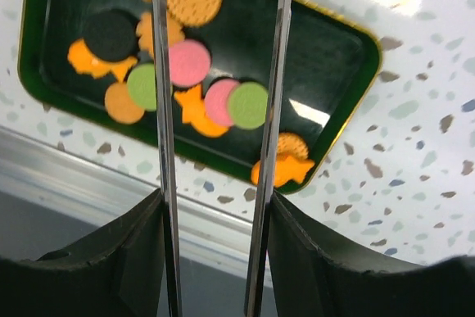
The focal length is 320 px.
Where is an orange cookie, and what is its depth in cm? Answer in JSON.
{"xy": [120, 107], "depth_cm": 32.9}
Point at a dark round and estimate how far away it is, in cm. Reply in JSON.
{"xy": [108, 33], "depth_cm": 28.4}
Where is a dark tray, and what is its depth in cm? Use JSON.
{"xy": [333, 57], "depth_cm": 30.1}
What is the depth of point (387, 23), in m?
0.286
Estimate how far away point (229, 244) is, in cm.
41.8
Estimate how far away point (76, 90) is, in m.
0.336
